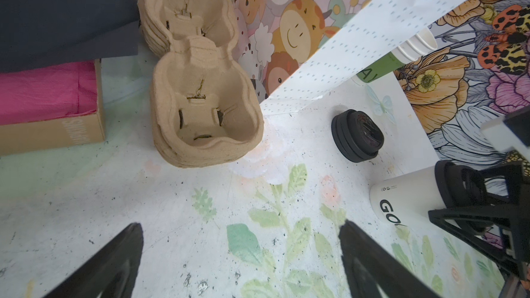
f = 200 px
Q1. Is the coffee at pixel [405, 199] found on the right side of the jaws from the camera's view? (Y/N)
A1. Y

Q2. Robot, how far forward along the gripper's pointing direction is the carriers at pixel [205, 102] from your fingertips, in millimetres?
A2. about 158 millimetres

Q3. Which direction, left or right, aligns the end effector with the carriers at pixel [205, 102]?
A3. left

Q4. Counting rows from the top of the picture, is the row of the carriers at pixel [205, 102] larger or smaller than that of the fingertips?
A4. smaller

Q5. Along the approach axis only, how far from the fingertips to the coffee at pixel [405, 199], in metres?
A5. about 0.155 metres

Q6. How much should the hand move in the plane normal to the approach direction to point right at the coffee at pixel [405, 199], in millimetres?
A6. right: 244 millimetres / down: 146 millimetres

